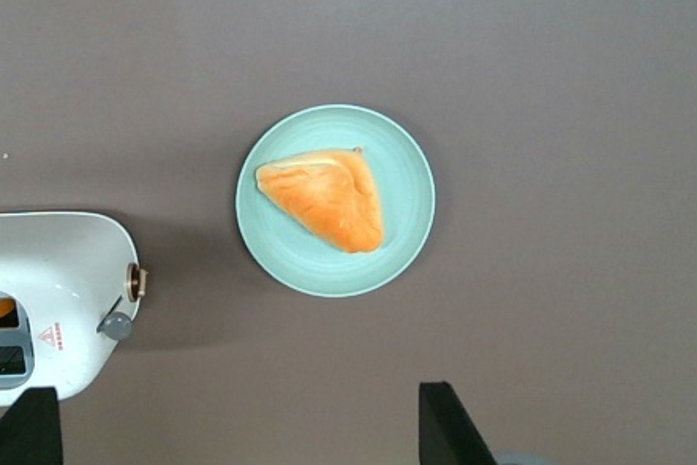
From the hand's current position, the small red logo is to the left.
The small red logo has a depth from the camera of 495 millimeters.
